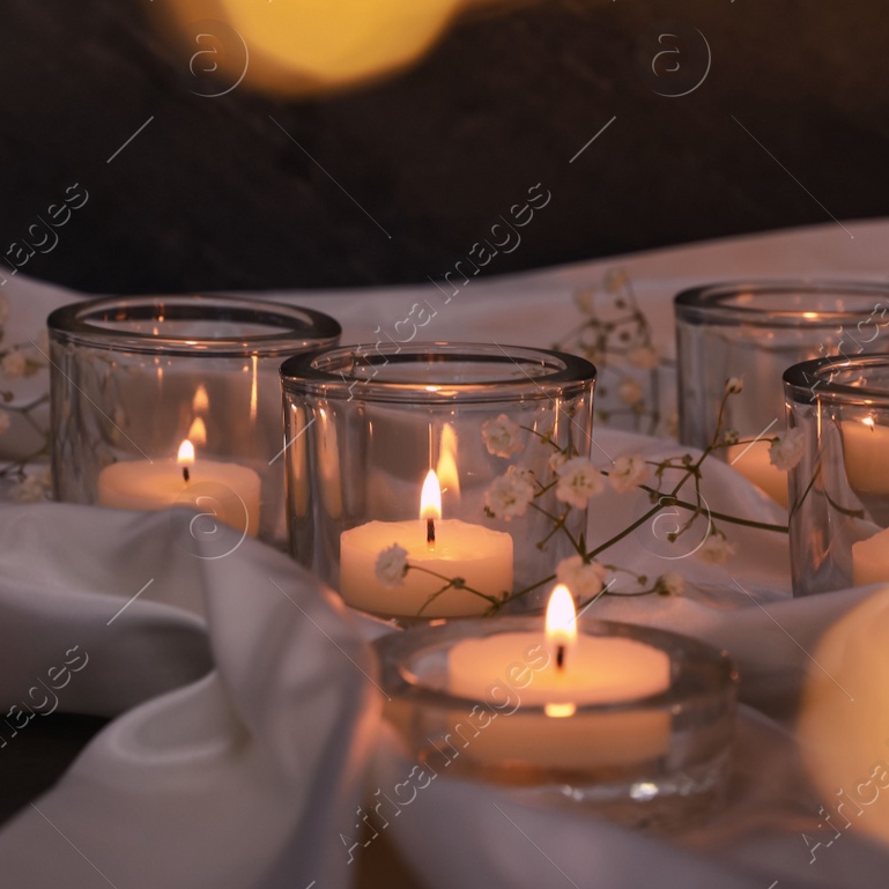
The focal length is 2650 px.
The overall length of the clear glass votive located at <565, 739> works out to 2.4 in.
A gripper closing on the tealight candle located at <563, 694> needs an opening of about 1.5 in.
In the real scene, the clear glass votive located at <565, 739> and the tealight candle located at <563, 694> are separated by 0.4 in, point to point.
The image puts the tealight candle located at <563, 694> at a depth of 18.0 in.
The distance between the lens and the clear glass votive located at <565, 739> is 17.7 in.
